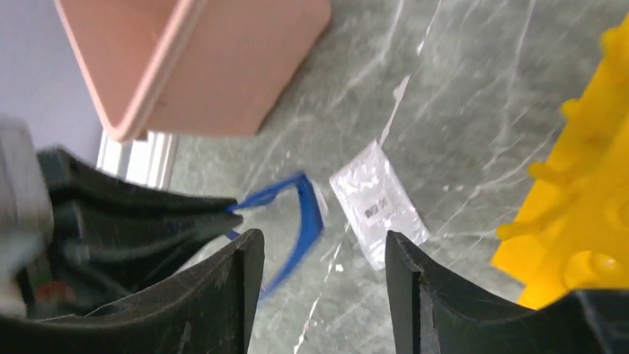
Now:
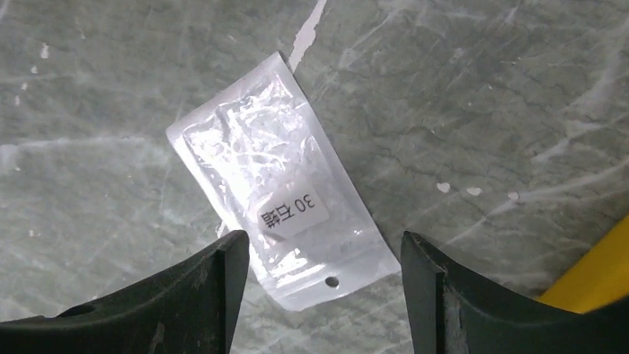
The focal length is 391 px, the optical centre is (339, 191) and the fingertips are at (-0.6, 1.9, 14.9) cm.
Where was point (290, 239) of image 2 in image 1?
[376, 224]
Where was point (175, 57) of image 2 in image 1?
[336, 148]
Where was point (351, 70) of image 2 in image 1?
[403, 142]
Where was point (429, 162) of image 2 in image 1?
[438, 176]
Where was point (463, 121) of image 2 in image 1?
[449, 156]
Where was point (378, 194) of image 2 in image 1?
[417, 196]
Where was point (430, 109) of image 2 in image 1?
[435, 153]
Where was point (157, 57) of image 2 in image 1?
[330, 149]
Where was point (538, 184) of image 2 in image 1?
[488, 180]
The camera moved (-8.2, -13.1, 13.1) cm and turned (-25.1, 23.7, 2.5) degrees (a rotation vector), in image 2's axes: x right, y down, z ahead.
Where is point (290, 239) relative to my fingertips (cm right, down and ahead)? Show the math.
Same point in image 1: (376, 224)
Lens distortion: small
Corrected for the turn = (376, 224) rotated by (25.1, -23.7, -2.5) degrees = (201, 43)
Parallax in y = 43 - 239 = -196 px
Pixels from centre = 43 - 191 = -148 px
Depth = (focal length * move down - pixels from centre * move ahead) / parallax = (391 * (-13.1) - (-148) * 13.1) / (-196) = (-5122.1 - (-1938.8)) / (-196) = -3183.3 / (-196) = 16.2 cm
Right of the camera = (x - centre x) * depth / focal length = (290 - 339) * 16.2 / 391 = -2.0 cm
Down from the camera = (y - centre y) * depth / focal length = (239 - 191) * 16.2 / 391 = 2.0 cm
Offset = (right, down, depth) - fingertips = (-2.0, 2.0, 16.2) - (-0.6, 1.9, 14.9) = (-1.4, 0.1, 1.3) cm
Is that point where the fingertips would close? maybe
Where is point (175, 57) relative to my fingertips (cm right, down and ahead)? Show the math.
Same point in image 1: (336, 148)
Lens distortion: small
Corrected for the turn = (336, 148) rotated by (25.1, -23.7, -2.5) degrees = (137, -62)
Parallax in y = -62 - 57 = -119 px
Pixels from centre = -62 - 191 = -253 px
Depth = (focal length * move down - pixels from centre * move ahead) / parallax = (391 * (-13.1) - (-253) * 13.1) / (-119) = (-5122.1 - (-3314.3)) / (-119) = -1807.8 / (-119) = 15.2 cm
Right of the camera = (x - centre x) * depth / focal length = (175 - 339) * 15.2 / 391 = -6.4 cm
Down from the camera = (y - centre y) * depth / focal length = (57 - 191) * 15.2 / 391 = -5.2 cm
Offset = (right, down, depth) - fingertips = (-6.4, -5.2, 15.2) - (-0.6, 1.9, 14.9) = (-5.8, -7.1, 0.3) cm
Is that point where the fingertips would close? no
